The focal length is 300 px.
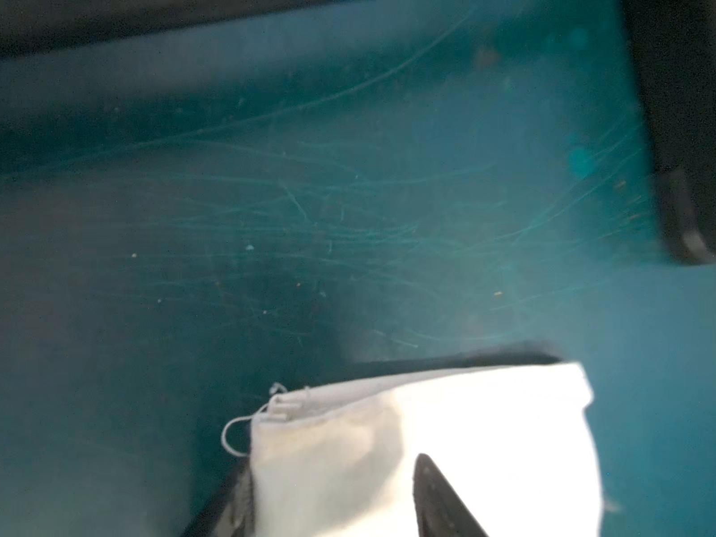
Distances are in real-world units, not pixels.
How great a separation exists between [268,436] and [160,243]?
62 millimetres

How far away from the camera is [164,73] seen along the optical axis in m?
0.084

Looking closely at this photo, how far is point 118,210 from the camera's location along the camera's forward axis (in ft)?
0.262

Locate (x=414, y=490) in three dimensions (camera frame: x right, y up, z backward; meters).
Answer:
(0.016, -0.060, -0.085)

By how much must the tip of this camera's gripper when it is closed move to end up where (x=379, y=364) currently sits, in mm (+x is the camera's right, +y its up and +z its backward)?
(14, 27, -9)

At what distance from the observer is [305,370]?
93mm

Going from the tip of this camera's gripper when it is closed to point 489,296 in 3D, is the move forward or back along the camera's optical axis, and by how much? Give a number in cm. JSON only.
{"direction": "forward", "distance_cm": 2.4}

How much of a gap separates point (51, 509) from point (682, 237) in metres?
0.241

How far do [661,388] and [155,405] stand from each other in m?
0.200

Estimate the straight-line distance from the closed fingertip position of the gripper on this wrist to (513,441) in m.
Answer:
0.066

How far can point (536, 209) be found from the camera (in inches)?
4.82

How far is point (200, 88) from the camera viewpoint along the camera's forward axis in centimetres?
8.7

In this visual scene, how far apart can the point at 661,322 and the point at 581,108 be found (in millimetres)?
93

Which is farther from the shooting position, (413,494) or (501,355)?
(501,355)

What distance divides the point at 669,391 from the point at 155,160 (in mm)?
219

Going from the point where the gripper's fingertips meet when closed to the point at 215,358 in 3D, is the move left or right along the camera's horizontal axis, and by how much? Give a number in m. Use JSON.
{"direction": "left", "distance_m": 0.035}

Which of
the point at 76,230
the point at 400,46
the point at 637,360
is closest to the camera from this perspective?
the point at 76,230

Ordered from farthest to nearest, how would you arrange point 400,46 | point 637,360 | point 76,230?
1. point 637,360
2. point 400,46
3. point 76,230

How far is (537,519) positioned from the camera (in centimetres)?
11.3

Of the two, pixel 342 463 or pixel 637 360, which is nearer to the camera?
pixel 342 463

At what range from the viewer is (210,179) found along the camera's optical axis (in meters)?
0.087

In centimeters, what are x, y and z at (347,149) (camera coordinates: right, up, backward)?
(-0.4, 3.6, -10.1)

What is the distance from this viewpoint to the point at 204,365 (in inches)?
3.29

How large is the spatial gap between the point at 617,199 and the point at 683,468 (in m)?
0.119

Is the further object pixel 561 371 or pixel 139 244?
pixel 561 371

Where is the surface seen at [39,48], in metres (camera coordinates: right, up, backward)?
(-0.082, 0.053, -0.075)

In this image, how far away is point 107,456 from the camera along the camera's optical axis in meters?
0.074
